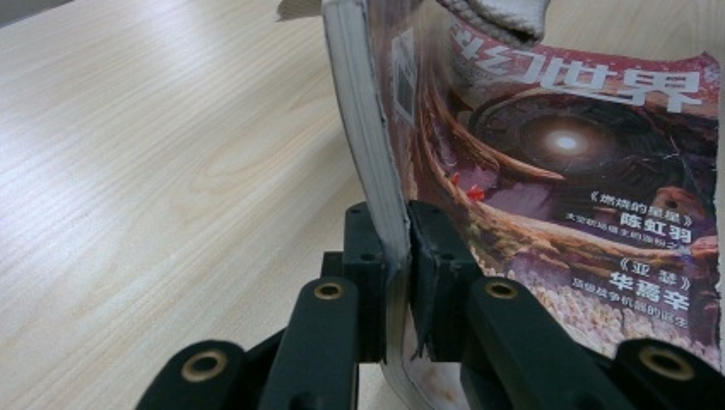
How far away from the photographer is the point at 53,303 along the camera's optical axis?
160 millimetres

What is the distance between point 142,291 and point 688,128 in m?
0.282

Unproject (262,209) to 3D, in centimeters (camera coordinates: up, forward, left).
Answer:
(-0.2, 19.0, 5.1)

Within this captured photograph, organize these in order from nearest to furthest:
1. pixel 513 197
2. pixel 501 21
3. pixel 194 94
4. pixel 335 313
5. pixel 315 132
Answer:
pixel 335 313
pixel 501 21
pixel 513 197
pixel 315 132
pixel 194 94

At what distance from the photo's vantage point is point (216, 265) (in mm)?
169

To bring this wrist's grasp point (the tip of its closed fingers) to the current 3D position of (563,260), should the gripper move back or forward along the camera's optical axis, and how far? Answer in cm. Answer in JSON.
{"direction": "forward", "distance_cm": 3.4}

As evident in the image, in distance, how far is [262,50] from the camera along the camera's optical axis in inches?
11.80

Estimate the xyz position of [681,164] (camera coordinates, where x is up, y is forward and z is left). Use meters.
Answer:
(0.020, 0.179, -0.155)

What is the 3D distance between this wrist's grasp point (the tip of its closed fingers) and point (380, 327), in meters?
0.040

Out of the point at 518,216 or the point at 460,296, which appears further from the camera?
the point at 518,216

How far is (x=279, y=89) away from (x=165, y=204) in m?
0.114

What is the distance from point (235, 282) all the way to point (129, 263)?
0.177ft

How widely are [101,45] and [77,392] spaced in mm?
301

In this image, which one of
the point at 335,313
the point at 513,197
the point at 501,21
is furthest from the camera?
the point at 513,197

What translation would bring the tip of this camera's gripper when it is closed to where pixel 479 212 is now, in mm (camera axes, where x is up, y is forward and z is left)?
(4, 55, -43)

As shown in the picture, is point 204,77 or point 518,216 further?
point 204,77

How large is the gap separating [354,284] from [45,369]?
0.488ft

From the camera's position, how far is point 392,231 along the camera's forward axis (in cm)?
8.2

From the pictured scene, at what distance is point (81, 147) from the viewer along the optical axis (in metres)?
0.228

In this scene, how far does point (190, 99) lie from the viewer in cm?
25.8

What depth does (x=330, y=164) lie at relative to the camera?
0.685 ft

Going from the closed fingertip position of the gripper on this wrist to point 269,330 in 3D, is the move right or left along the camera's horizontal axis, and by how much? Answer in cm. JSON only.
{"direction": "left", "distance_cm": 4.7}

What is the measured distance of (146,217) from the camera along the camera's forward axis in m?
0.190

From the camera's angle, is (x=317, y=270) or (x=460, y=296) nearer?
(x=460, y=296)

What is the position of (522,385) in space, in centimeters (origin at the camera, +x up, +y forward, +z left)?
(-2.5, 5.1, -2.2)

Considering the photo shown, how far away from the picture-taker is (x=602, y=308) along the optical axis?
12.7 cm

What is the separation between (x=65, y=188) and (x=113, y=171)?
0.025 m
